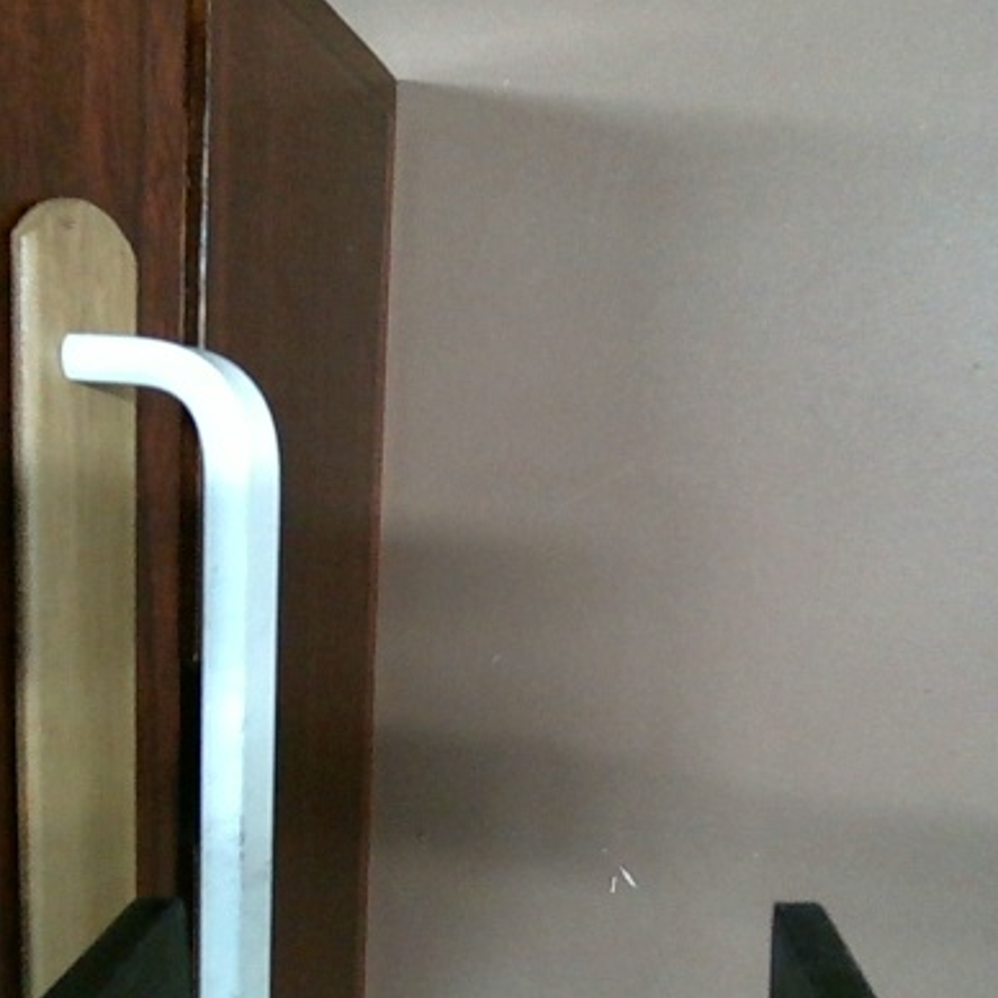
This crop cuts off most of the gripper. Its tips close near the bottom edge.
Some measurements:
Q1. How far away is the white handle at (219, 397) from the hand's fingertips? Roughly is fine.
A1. 10 cm

